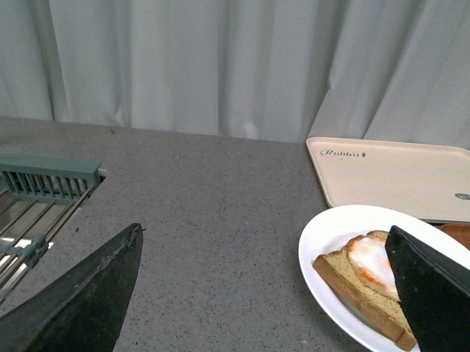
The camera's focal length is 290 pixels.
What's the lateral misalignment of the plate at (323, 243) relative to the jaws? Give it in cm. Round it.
right: 11

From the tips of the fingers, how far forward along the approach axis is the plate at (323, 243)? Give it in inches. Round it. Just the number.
8

